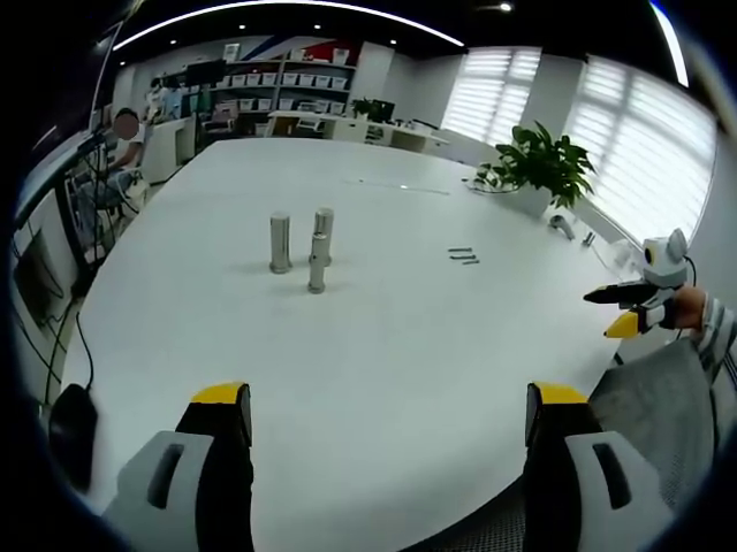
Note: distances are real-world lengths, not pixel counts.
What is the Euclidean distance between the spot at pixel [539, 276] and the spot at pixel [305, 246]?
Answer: about 0.414 meters
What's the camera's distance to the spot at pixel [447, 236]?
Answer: about 0.415 meters
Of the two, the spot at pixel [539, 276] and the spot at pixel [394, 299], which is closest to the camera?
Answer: the spot at pixel [394, 299]
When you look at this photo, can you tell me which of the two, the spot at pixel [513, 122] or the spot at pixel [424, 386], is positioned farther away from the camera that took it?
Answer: the spot at pixel [513, 122]
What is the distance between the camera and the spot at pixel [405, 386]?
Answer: about 0.184 meters
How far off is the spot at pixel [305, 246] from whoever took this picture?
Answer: about 0.295 meters
